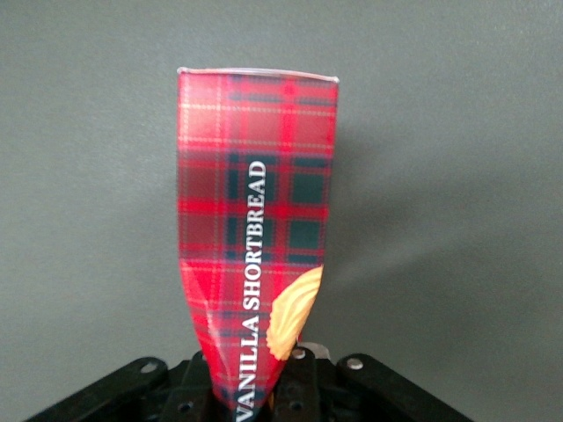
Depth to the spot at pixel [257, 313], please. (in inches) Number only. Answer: 4.0
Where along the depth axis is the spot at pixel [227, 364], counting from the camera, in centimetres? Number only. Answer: 10.1
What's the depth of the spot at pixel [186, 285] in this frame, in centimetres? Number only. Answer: 9.9
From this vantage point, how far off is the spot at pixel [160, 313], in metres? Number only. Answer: 0.209
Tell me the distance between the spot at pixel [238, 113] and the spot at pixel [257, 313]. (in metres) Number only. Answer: 0.057
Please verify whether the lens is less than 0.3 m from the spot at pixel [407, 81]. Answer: yes
